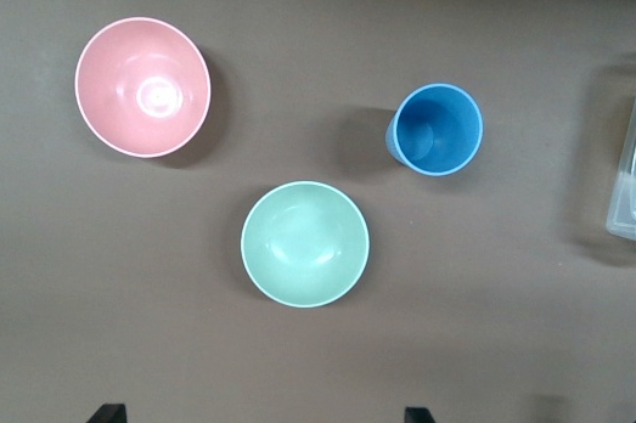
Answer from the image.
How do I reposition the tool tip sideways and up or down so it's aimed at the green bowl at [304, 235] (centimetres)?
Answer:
Adjust 1.9cm right and 2.8cm up.
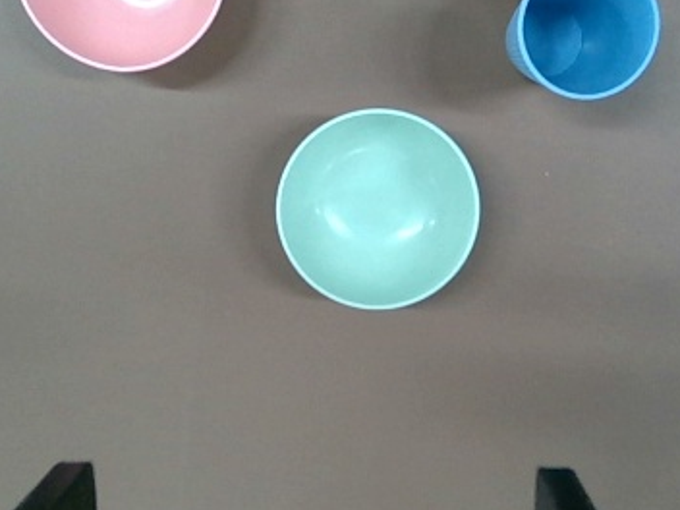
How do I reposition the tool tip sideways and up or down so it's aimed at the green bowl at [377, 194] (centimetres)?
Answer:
Adjust 1.9cm right and 2.8cm up.
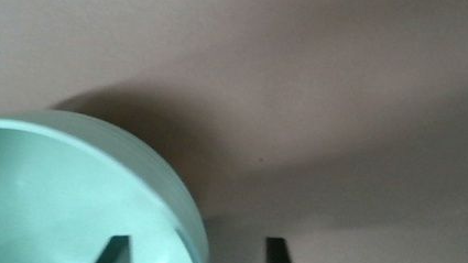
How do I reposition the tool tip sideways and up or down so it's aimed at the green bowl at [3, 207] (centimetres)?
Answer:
Adjust 9.4cm left and 0.8cm up.
